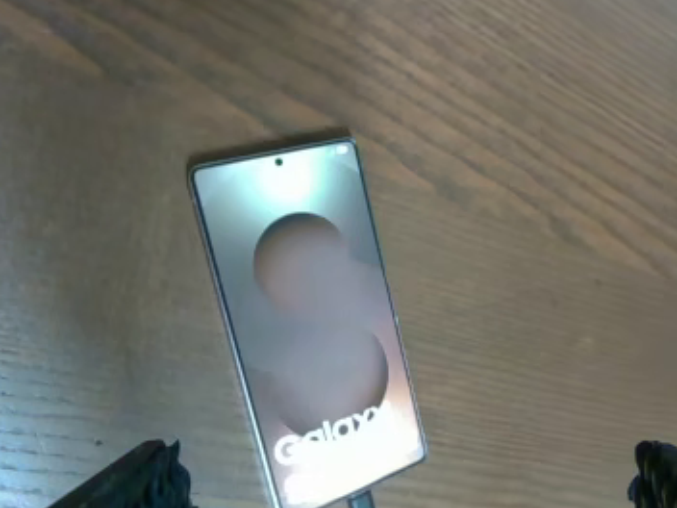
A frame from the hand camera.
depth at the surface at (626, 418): 0.377 m
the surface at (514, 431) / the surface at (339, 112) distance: 0.198 m
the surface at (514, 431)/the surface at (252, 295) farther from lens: the surface at (514, 431)
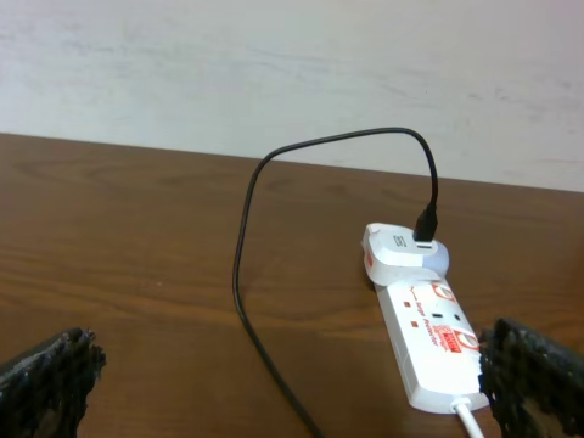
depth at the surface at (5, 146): 0.565 m
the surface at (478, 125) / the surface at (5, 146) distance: 0.707 m
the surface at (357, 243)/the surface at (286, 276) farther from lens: the surface at (357, 243)
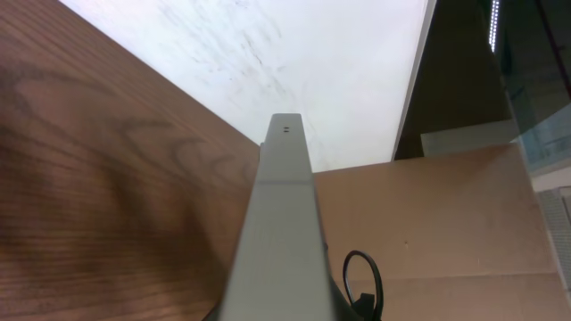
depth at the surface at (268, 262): 0.069 m
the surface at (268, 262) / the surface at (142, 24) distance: 0.353 m
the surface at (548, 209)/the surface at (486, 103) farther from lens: the surface at (548, 209)
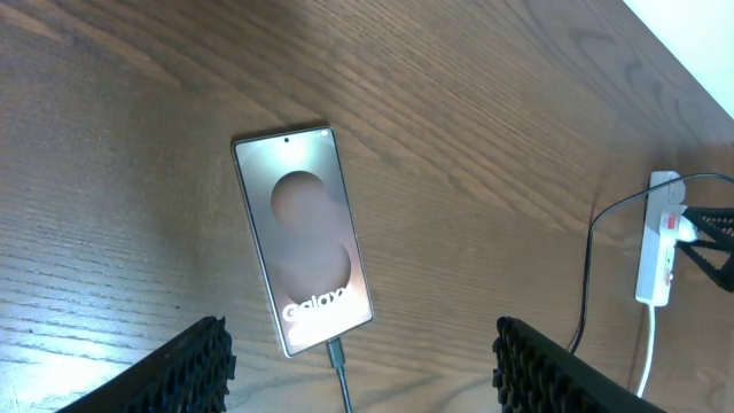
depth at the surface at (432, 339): 0.357 m
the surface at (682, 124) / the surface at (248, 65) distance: 0.740 m
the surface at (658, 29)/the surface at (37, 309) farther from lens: the surface at (658, 29)
